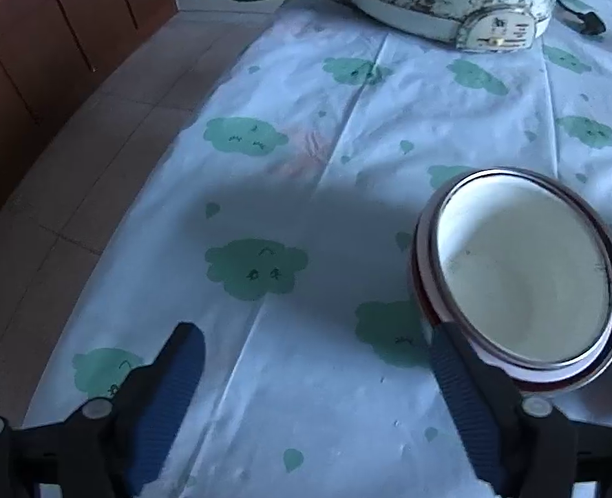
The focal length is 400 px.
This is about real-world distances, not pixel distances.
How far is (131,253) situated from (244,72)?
20.7cm

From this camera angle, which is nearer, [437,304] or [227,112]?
[437,304]

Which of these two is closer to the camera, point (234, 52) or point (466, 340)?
point (466, 340)

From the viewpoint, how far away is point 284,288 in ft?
0.801

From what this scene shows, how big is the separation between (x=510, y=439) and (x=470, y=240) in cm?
15.2

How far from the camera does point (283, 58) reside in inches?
14.36

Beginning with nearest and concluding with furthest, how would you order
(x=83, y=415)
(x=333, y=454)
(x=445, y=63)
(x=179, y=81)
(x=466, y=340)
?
(x=83, y=415), (x=466, y=340), (x=333, y=454), (x=445, y=63), (x=179, y=81)

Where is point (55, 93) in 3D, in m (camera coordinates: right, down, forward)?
(-1.188, -0.712, 1.487)

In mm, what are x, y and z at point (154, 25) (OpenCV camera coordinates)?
(-903, -1293, 1928)

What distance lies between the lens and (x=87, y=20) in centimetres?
147.3

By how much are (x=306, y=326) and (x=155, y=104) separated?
1.666 m

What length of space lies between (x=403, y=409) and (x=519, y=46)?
38.0 cm

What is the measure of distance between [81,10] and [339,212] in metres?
1.929

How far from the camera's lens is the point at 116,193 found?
4.456 ft

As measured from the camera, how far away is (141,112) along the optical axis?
1573 millimetres

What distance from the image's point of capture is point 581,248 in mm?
180

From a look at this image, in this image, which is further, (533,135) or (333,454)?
(533,135)

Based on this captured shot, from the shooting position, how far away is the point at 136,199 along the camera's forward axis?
28.9 cm

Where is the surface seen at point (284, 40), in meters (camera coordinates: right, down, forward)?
(-0.024, -0.223, 0.382)

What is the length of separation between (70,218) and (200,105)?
126.6 centimetres

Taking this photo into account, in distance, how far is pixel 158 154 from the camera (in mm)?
1435

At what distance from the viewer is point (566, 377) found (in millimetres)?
141

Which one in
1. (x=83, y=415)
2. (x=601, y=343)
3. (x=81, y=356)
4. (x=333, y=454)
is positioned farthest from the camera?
(x=81, y=356)
